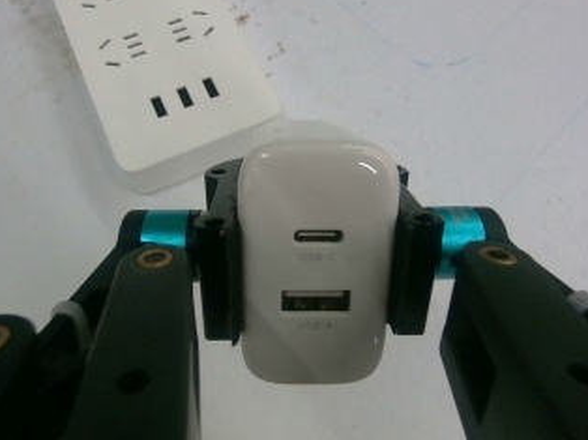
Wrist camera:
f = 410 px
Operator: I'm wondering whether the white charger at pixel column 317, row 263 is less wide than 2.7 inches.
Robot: yes
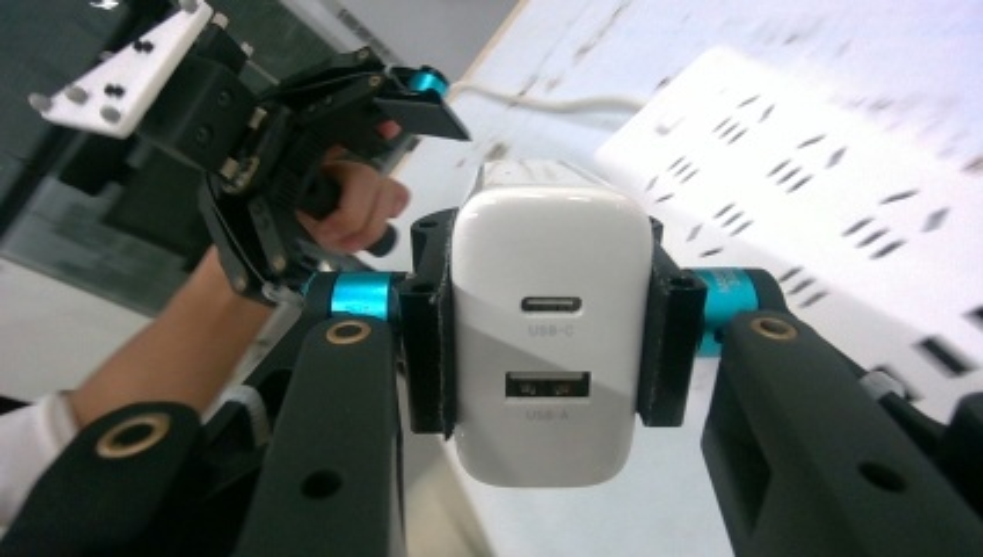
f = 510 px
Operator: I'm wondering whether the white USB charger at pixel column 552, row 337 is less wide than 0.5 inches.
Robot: no
